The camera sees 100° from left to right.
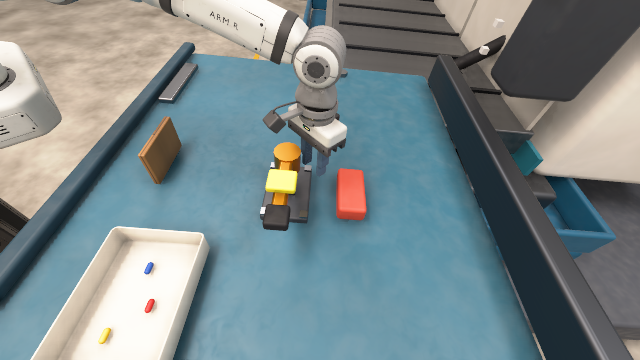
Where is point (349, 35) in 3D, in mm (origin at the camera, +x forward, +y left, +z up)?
(1691, -186, 910)

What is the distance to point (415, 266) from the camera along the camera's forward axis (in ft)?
1.71

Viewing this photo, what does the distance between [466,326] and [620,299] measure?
1307mm

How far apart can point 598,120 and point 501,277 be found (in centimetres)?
92.2

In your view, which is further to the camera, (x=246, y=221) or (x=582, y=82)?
(x=582, y=82)

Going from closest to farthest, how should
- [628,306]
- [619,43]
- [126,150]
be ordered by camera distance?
1. [126,150]
2. [619,43]
3. [628,306]

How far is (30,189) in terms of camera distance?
154.1 cm

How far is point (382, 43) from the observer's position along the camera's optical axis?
1.65 m

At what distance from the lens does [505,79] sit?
95.7 cm

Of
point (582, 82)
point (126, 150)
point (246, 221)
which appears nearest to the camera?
point (246, 221)

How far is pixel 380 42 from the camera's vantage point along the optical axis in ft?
5.45

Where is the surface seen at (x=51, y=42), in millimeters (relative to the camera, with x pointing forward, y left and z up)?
(2633, 2633, 1348)

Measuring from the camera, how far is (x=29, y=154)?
5.598ft

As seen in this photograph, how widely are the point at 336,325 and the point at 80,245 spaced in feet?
1.60

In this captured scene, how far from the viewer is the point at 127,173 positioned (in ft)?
2.00

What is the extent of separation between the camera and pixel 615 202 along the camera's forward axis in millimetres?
1547

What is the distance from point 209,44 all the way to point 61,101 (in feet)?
4.66

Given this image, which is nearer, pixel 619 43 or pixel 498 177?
pixel 498 177

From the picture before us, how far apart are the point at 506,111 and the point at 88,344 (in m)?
1.60

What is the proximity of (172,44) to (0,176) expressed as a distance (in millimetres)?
1889

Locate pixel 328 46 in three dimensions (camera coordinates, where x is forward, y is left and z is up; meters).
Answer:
(0.354, -0.011, 0.176)

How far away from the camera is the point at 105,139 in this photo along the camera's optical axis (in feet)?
2.08
